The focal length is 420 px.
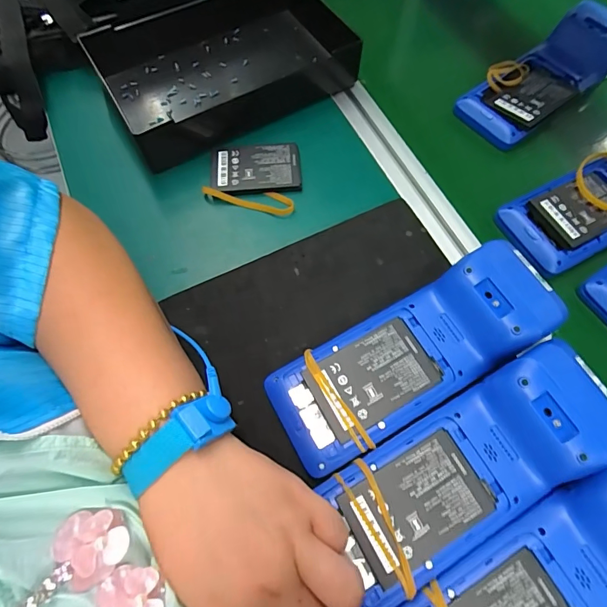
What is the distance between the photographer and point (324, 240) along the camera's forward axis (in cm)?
39.1

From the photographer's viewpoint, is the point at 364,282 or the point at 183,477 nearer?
the point at 183,477

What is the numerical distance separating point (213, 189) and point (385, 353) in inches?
8.93

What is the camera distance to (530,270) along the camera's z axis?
320mm

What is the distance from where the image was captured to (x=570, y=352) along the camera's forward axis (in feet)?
0.975

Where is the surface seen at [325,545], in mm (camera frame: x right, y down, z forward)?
(13, 134, 247)

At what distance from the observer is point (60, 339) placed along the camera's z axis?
10.79 inches

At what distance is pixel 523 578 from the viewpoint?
272 millimetres

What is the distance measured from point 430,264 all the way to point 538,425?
0.157 meters

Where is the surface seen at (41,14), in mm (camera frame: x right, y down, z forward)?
(-287, -318, 451)

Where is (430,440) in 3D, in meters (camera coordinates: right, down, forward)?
(0.089, 0.095, 0.301)

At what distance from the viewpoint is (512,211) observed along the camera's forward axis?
0.394 metres

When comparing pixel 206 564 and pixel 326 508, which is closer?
pixel 206 564

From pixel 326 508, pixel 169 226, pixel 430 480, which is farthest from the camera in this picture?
pixel 169 226

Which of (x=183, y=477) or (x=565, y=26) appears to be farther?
(x=565, y=26)

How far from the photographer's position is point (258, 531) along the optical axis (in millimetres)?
236

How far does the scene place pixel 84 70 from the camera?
1.539ft

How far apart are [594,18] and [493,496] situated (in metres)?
0.519

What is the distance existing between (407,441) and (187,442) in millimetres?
153

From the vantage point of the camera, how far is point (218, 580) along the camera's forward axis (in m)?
0.230

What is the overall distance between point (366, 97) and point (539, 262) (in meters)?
0.265

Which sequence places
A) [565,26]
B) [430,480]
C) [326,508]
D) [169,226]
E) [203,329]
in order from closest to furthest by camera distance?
[326,508], [430,480], [203,329], [169,226], [565,26]
